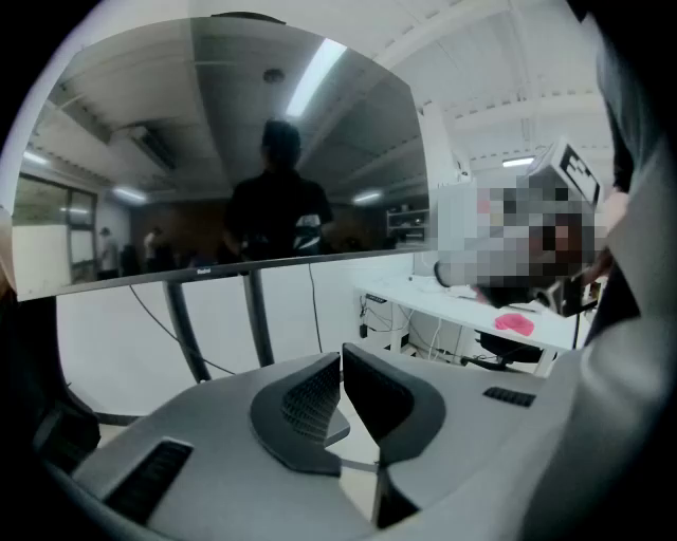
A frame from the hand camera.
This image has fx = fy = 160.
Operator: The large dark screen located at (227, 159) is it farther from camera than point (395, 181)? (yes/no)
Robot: no
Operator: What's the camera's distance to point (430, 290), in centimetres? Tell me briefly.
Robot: In this image, the depth of point (430, 290) is roughly 86.1 centimetres.
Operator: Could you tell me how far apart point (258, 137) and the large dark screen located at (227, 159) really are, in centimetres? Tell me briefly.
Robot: The estimated distance from the large dark screen located at (227, 159) to point (258, 137) is 6.9 centimetres.
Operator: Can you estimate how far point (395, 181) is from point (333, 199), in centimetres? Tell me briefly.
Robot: Taking depth into account, point (333, 199) and point (395, 181) are 21.2 centimetres apart.
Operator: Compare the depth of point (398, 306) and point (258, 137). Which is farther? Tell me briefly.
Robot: Measured from the camera, the farther of point (398, 306) and point (258, 137) is point (398, 306).
